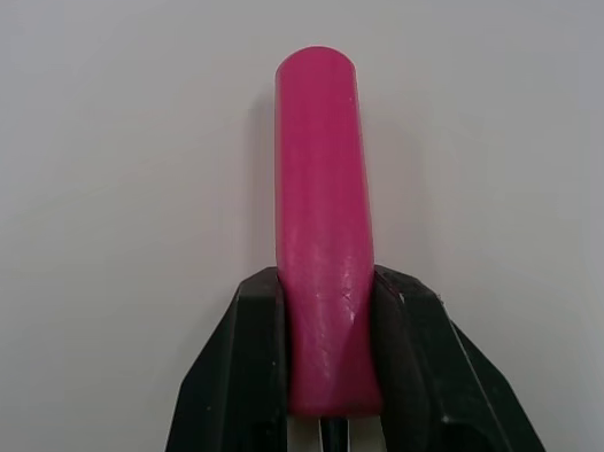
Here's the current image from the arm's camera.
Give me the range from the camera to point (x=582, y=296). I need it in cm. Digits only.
10.6
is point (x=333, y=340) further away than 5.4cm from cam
yes
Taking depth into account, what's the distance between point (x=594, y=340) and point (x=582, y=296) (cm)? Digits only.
1.0
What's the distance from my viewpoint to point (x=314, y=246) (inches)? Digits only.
3.5
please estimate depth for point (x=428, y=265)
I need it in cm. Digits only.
10.7
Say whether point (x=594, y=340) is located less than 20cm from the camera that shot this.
yes
